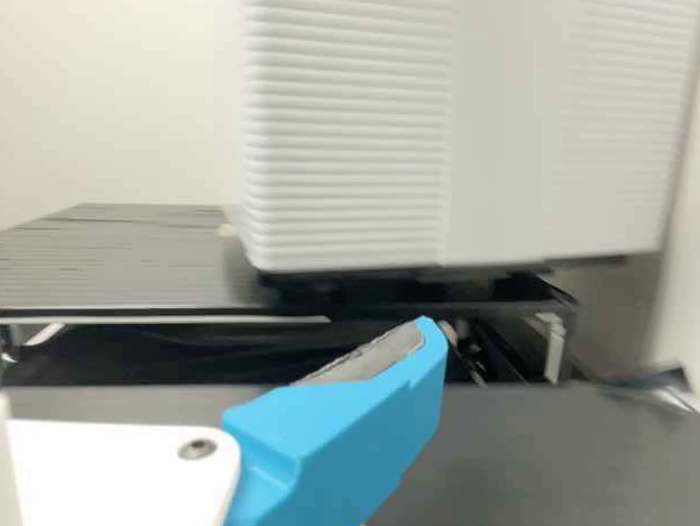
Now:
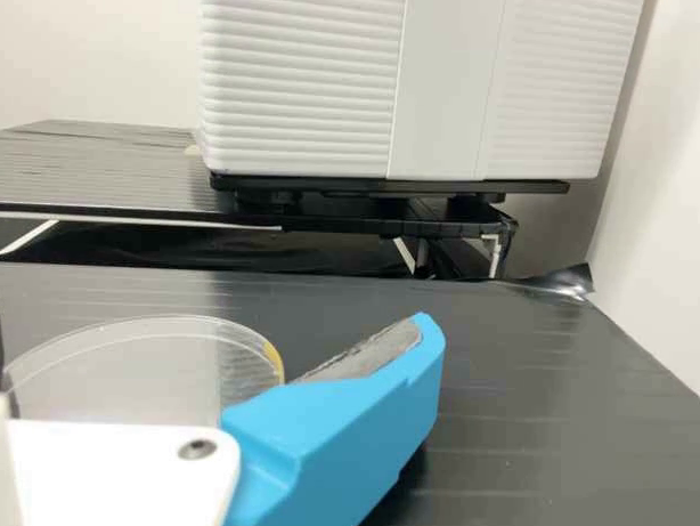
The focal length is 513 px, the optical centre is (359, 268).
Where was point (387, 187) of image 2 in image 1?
[437, 271]
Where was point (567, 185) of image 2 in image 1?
[627, 260]
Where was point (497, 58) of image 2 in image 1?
[550, 135]
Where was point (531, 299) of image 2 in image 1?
[623, 405]
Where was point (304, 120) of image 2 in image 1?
[351, 211]
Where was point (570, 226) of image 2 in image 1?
[633, 298]
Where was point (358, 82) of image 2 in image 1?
[406, 170]
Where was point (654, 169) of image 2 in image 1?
out of view
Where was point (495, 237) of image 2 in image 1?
[555, 316]
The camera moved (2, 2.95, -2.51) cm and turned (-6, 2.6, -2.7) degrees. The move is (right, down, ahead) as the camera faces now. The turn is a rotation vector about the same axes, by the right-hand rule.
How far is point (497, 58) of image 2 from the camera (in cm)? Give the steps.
Match in image 1: (550, 135)
Lens distortion: small
Without the rotation = (550, 135) rotated by (6, -2.6, 2.7) degrees = (537, 87)
Disparity in x = 537 - 497 = 40 px
Pixels from centre = 537 - 359 = 178 px
Depth = (focal length · move right - pixels from centre · move ahead) / disparity = (513 · 2 - 178 · (-2.51)) / 40 = (1026 - (-446.78)) / 40 = 1472.78 / 40 = 36.8 cm
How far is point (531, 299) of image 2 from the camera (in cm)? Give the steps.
Match in image 1: (623, 405)
Lens distortion: small
Without the rotation = (623, 405) rotated by (6, -2.6, 2.7) degrees = (583, 358)
Disparity in y = 358 - 299 = 59 px
Pixels from centre = 358 - 268 = 90 px
Depth = (focal length · move down - pixels from centre · move ahead) / disparity = (513 · 2.95 - 90 · (-2.51)) / 59 = (1513.35 - (-225.9)) / 59 = 1739.25 / 59 = 29.5 cm
